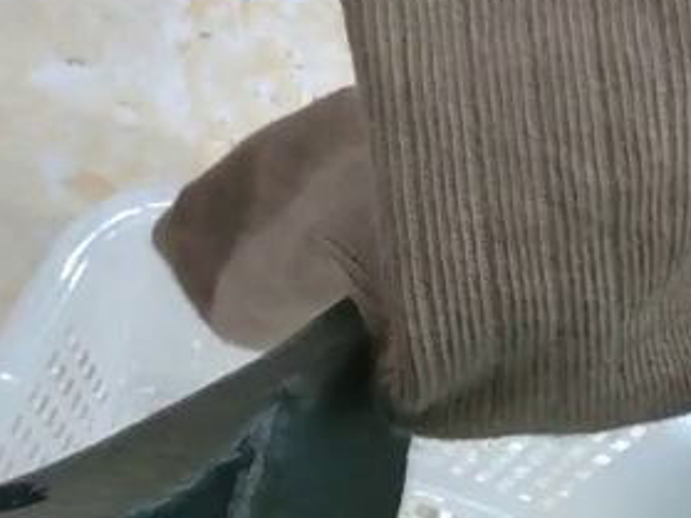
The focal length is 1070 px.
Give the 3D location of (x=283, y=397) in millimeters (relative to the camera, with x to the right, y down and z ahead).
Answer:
(-5, 12, 97)

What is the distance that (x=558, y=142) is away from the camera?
3.83 inches

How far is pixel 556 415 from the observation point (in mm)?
112

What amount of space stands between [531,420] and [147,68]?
16.03 inches

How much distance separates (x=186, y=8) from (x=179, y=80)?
1.45 inches

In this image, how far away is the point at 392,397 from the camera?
10.1cm

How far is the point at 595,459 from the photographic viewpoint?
41.7 cm

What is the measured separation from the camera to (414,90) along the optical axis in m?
0.098

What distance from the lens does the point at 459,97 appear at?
0.321 feet

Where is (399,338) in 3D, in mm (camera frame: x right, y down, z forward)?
(6, 8, 107)

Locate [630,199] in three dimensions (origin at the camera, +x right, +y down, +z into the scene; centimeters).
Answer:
(2.6, -0.5, 9.7)

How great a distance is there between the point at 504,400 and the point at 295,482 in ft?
0.110

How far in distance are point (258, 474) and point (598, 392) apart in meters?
0.039

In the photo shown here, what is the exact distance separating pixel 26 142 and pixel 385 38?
39.4cm

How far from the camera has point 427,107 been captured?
0.099 metres

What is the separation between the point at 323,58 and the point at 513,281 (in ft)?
1.401

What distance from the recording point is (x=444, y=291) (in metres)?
0.103

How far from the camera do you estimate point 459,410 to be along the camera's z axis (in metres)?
0.097
